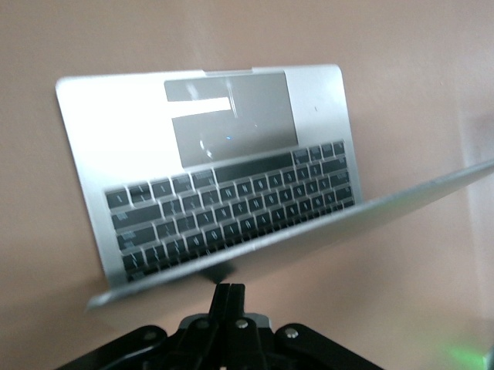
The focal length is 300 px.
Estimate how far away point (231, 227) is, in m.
0.29
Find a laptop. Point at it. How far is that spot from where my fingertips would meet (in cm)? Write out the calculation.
Where the fingertips would meet: pixel (230, 301), depth ≈ 16.4 cm
Laptop: pixel (199, 163), depth ≈ 27.7 cm
Forward = object depth − fingertip depth = 27.7 − 16.4 = 11.3 cm
Right of the fingertips ≈ -3.6 cm
Down from the fingertips ≈ -8.5 cm
Distance = √(forward² + right² + down²) = √(11.3² + (-3.6)² + (-8.5)²) = 14.6 cm
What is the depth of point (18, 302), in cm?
21.9
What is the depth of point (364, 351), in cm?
40.1
